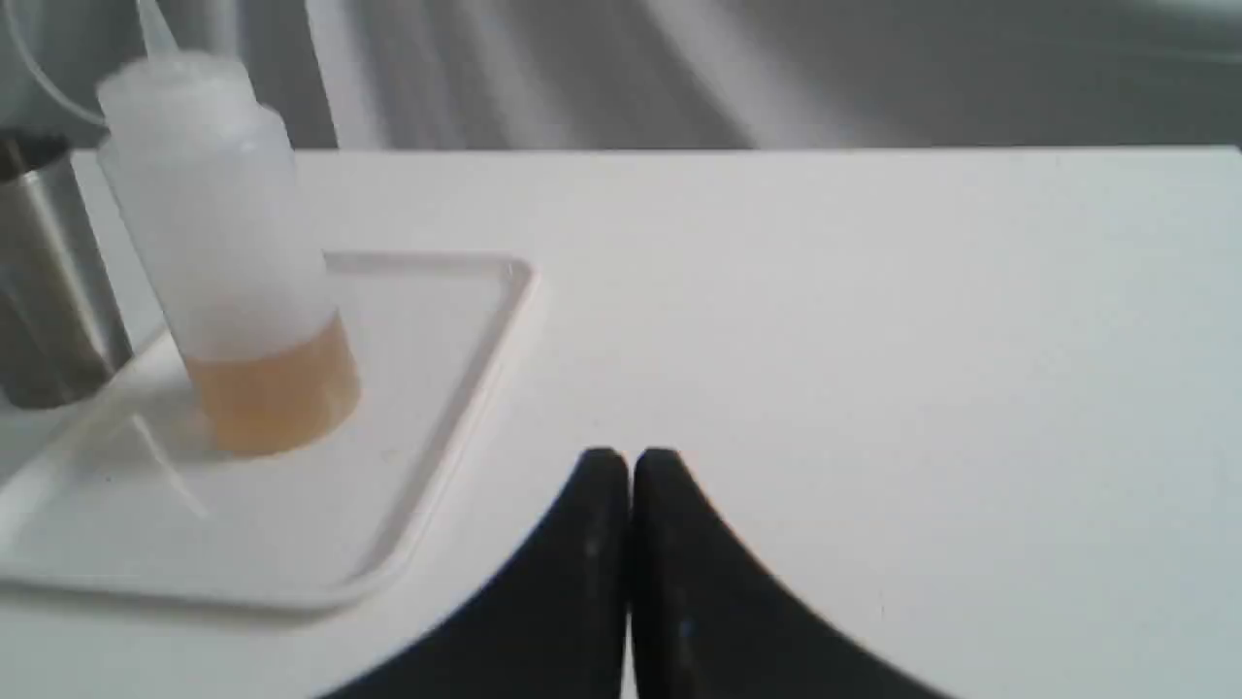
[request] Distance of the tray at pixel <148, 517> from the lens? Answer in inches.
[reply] 14.3 in
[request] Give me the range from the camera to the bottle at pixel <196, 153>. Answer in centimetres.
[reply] 31.7 cm
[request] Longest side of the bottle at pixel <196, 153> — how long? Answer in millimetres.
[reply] 172 mm
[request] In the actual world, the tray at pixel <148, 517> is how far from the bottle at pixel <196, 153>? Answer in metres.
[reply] 0.155 m
